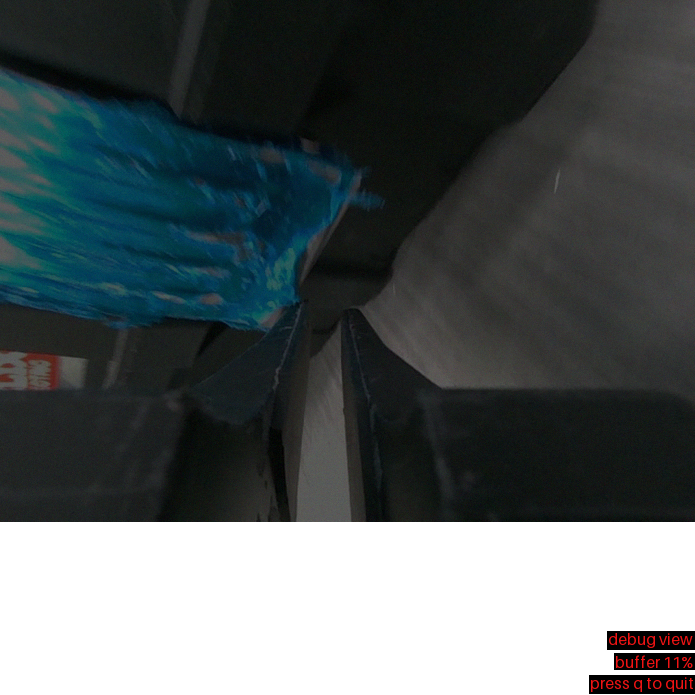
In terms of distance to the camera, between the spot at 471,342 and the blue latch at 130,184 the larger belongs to the spot at 471,342.
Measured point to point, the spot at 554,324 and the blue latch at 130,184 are 12.3 cm apart.
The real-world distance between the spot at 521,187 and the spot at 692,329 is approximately 6.2 cm.
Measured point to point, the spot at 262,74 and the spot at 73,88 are 4.3 cm apart.
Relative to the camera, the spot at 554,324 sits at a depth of 13.5 cm.
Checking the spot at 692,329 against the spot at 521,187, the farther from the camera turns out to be the spot at 521,187.
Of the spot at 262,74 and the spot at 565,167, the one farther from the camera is the spot at 565,167.
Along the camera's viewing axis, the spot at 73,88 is 10.2 cm out.
